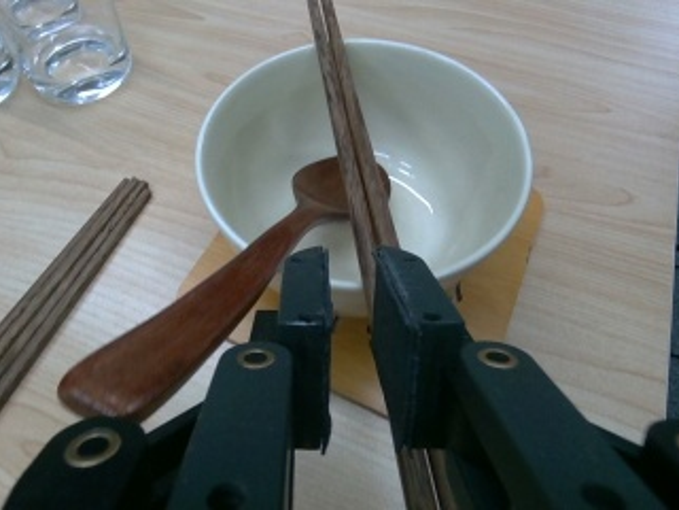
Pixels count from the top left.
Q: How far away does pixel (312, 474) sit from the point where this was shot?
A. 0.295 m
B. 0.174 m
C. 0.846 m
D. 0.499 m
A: B.
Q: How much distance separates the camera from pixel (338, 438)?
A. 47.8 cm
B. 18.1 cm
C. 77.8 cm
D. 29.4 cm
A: B.
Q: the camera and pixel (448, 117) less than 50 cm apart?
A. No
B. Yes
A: B.
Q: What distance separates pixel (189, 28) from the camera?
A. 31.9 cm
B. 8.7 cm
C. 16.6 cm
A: A.
